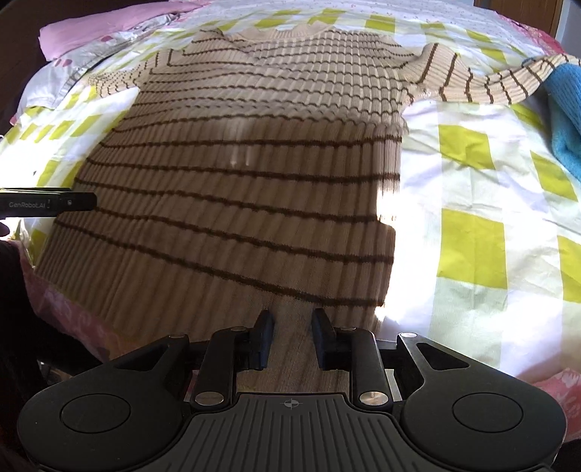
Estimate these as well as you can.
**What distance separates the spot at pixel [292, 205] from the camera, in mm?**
Somewhere near 200 millimeters.

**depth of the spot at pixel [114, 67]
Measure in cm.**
Depth: 50.5 centimeters.

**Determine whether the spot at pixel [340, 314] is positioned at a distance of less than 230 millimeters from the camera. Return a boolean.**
True

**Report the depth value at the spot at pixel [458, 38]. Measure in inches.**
Approximately 14.7 inches.

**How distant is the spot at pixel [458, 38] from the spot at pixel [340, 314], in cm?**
They're about 57.4 centimeters apart.

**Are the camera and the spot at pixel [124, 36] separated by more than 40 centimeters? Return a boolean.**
True

